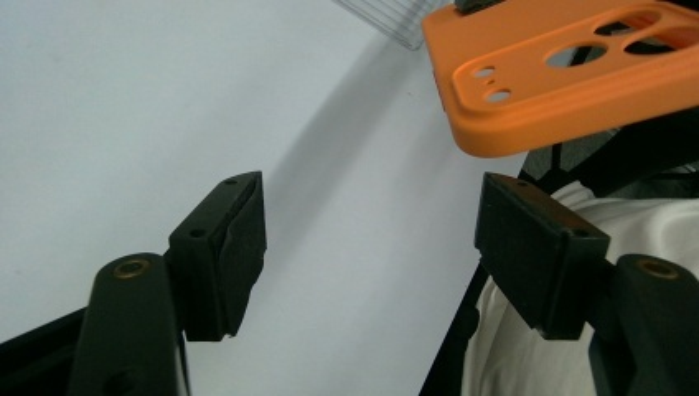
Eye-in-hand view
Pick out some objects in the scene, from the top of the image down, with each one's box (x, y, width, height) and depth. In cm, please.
1. orange plastic holder: [422, 0, 277, 157], 11.5 cm
2. white cloth: [462, 183, 237, 213], 28.9 cm

